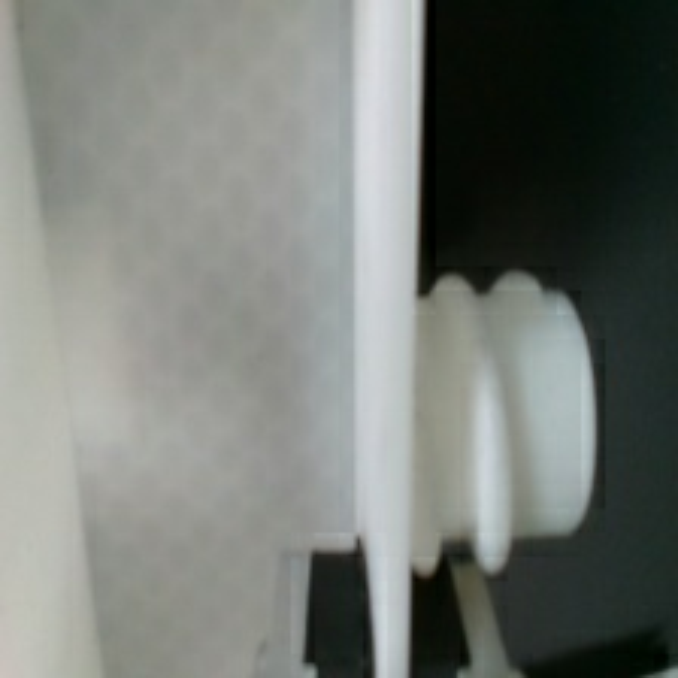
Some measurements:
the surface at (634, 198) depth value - 3.9 inches
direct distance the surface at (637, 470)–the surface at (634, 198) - 1.5 inches
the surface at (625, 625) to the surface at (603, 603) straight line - 0.3 inches
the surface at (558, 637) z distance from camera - 4.7 inches
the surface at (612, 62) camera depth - 3.7 inches
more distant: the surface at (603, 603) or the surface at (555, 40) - the surface at (603, 603)
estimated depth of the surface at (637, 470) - 4.4 inches
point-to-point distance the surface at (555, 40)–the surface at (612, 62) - 0.5 inches
